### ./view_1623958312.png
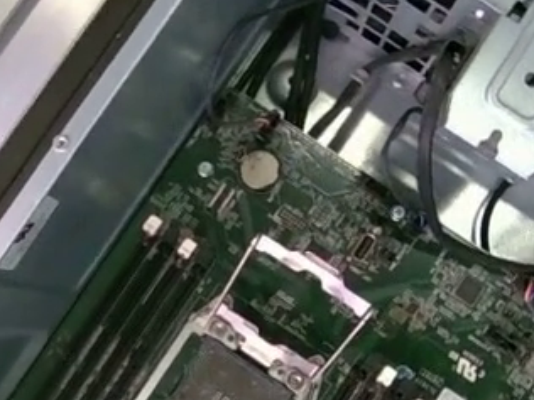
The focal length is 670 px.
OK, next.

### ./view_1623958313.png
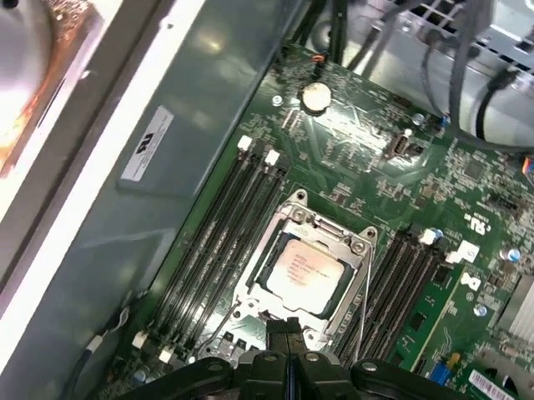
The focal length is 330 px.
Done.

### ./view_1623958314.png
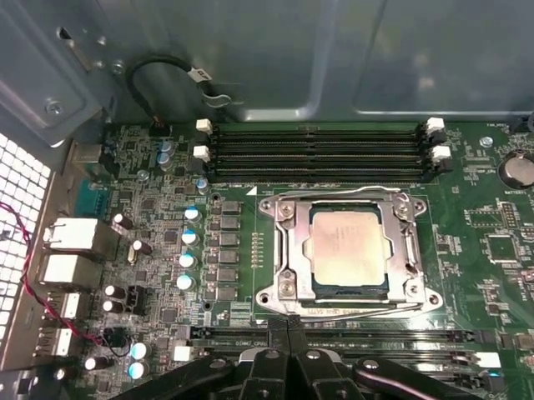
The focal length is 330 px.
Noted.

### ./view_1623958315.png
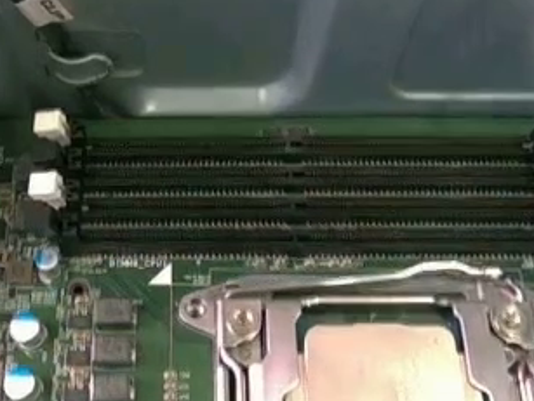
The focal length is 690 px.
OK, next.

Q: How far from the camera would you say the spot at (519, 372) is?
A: 7.2 inches
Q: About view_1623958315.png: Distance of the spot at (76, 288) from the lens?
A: 7.2 inches
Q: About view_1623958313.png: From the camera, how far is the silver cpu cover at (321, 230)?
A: 8.9 inches
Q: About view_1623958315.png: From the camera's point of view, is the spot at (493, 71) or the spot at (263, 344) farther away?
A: the spot at (493, 71)
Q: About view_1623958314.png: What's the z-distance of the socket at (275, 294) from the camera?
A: 7.3 inches
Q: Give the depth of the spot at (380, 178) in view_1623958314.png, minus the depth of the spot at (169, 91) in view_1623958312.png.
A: -3.0 inches
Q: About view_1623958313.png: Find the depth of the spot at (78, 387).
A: 7.3 inches
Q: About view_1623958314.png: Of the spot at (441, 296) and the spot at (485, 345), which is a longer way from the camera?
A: the spot at (441, 296)
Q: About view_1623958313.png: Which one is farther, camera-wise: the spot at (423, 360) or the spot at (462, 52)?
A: the spot at (423, 360)
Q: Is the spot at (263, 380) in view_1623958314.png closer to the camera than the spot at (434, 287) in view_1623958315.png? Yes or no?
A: yes
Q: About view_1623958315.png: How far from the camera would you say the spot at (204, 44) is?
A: 7.6 inches
